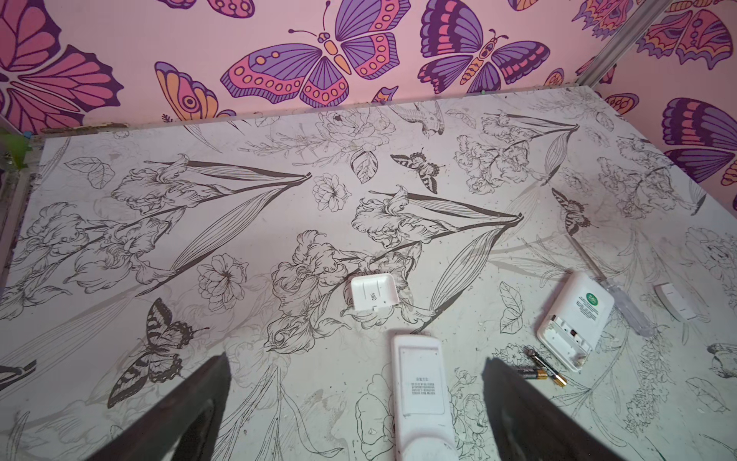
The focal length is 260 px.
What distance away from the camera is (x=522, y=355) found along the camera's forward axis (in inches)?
12.13

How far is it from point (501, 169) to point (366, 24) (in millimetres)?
326

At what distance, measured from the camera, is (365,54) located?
0.453 m

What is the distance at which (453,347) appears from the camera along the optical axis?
11.84 inches

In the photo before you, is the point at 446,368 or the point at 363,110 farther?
the point at 363,110

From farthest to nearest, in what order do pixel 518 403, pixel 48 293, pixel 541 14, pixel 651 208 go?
pixel 541 14 → pixel 651 208 → pixel 48 293 → pixel 518 403

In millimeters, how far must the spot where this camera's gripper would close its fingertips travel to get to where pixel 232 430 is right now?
217

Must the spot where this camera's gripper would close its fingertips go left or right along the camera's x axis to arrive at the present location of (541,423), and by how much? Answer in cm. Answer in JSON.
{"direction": "right", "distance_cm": 4.9}

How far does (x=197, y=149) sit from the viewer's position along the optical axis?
0.384 metres

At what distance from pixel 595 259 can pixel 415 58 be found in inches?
17.29

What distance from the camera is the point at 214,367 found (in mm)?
88

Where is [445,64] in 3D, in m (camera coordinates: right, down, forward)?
(0.186, -0.305, 0.525)

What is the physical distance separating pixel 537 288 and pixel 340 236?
28.1 centimetres

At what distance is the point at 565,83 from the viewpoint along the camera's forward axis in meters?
0.705

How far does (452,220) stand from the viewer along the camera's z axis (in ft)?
1.281

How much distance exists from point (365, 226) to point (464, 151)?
0.251m

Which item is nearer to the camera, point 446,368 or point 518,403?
point 518,403

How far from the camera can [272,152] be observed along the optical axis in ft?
1.322

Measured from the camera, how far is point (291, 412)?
24.9 cm

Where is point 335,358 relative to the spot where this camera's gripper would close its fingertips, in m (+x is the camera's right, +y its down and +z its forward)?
(-0.019, 0.082, 0.182)

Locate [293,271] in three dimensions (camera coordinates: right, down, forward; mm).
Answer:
(-74, 53, 316)

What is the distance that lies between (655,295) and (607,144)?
327mm

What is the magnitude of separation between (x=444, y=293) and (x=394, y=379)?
0.393 ft

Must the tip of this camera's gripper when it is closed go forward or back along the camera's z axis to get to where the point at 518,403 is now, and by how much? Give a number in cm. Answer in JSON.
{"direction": "back", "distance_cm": 1.9}

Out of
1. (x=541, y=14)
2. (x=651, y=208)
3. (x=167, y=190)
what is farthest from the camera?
(x=541, y=14)

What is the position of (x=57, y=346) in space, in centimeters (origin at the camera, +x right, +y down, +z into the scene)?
(-28.1, 10.9, 24.6)

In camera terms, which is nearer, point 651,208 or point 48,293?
point 48,293
